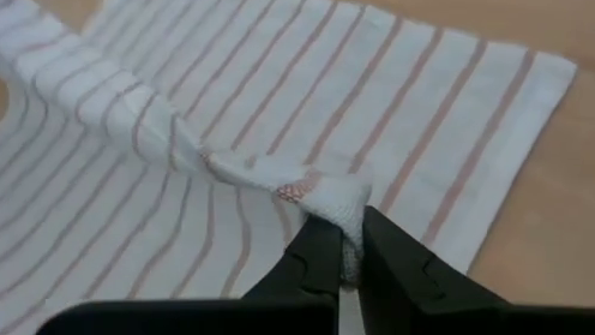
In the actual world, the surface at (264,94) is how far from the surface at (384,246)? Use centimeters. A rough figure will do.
25
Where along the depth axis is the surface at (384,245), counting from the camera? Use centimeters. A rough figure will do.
8
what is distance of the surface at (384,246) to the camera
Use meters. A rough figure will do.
0.08
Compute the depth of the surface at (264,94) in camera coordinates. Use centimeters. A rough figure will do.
31
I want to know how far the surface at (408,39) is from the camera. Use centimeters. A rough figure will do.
28
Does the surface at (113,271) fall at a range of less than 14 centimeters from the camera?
No.
